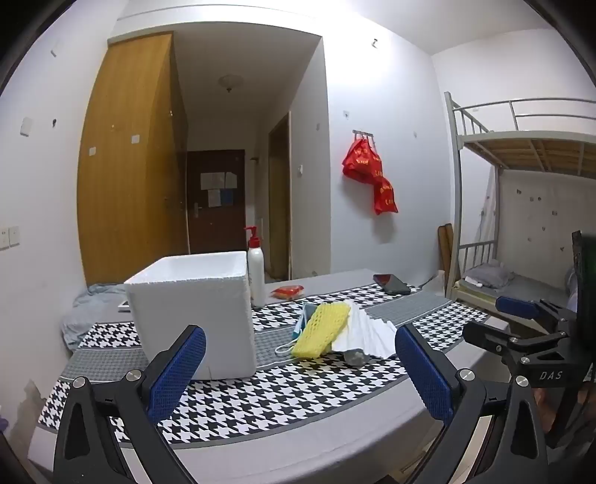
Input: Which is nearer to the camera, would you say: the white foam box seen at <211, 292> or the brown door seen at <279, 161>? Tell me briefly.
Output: The white foam box, I think.
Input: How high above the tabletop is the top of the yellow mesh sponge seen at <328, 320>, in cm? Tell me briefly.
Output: It reaches 7.2 cm.
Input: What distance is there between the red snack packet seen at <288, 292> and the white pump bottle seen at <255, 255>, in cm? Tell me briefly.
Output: Around 13.9 cm, point to point.
